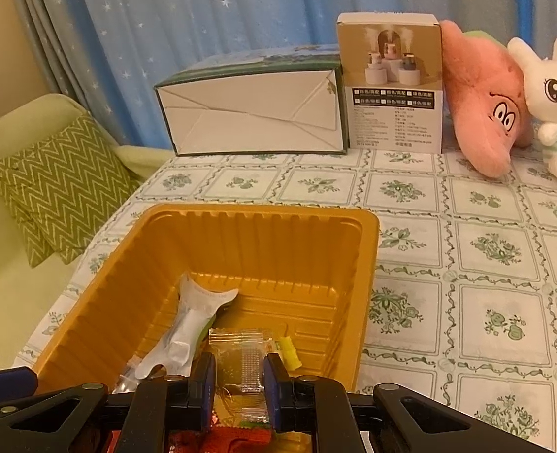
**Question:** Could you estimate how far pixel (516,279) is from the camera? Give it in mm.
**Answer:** 283 mm

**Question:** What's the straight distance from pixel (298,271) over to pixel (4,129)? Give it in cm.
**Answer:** 118.7 cm

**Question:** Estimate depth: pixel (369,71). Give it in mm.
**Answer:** 438 mm

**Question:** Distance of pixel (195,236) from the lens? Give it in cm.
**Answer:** 33.4 cm

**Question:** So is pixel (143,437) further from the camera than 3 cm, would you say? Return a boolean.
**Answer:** true

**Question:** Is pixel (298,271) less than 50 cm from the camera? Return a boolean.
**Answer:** true

